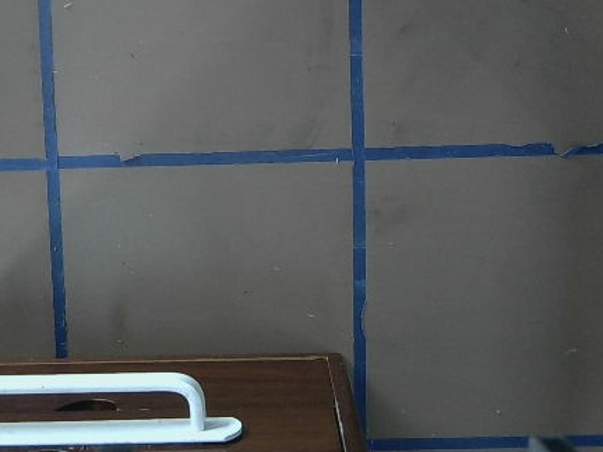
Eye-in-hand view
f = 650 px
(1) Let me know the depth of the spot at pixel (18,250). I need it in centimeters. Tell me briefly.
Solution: Around 51.4 cm.
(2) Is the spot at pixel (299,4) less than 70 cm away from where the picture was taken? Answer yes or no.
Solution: Yes
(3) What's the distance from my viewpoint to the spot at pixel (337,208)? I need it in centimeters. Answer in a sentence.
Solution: It's about 51.3 cm away.
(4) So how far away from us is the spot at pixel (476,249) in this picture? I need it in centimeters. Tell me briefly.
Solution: Approximately 51.8 cm.
